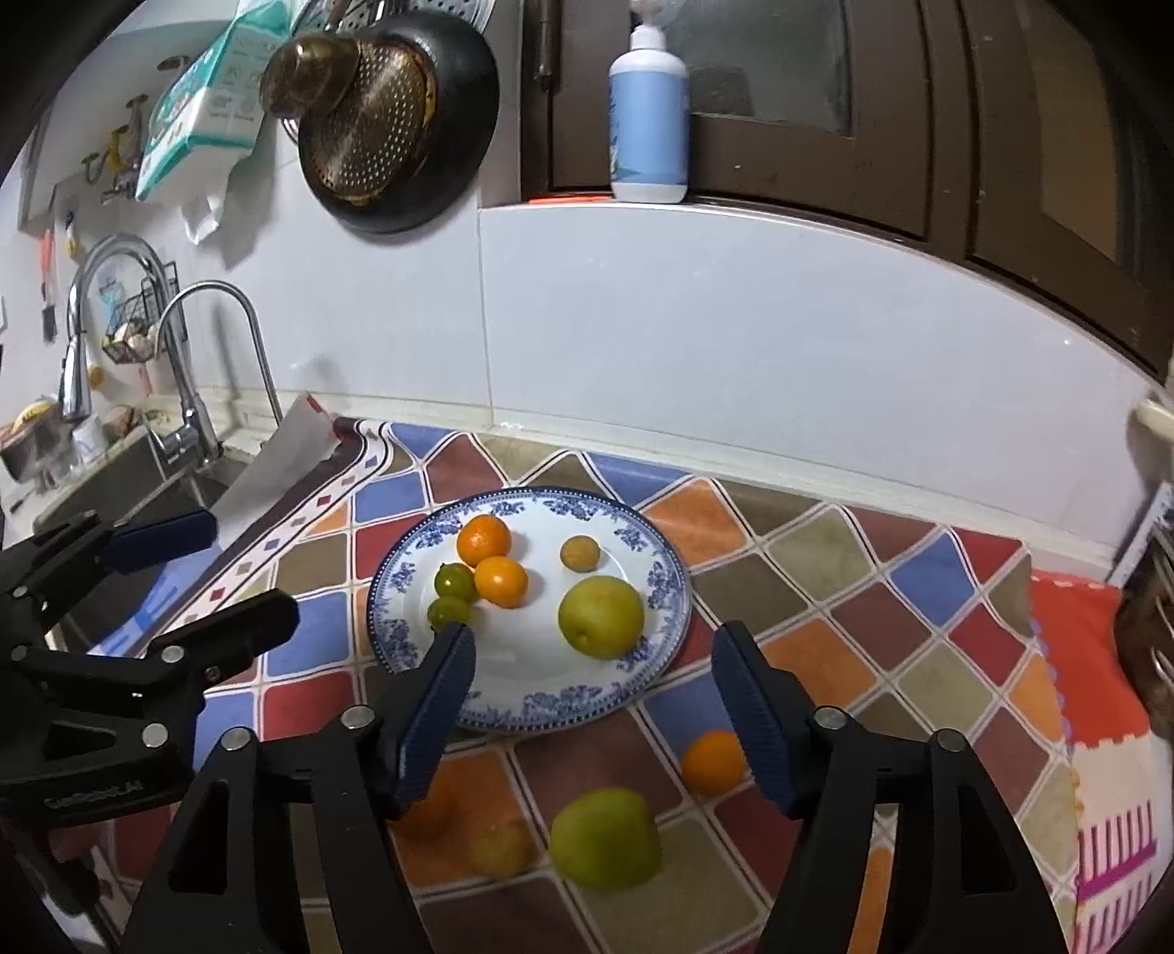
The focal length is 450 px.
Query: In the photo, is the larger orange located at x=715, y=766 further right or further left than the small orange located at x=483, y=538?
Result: Right
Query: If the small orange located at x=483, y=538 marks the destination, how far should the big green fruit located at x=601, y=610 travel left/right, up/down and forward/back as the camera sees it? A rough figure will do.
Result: 8 cm to the left, 3 cm up, 6 cm forward
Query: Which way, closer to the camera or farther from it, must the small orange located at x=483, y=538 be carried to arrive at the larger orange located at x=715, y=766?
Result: Closer
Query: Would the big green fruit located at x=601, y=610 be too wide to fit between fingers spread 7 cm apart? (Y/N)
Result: N
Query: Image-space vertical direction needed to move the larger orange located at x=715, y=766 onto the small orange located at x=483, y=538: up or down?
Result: Up
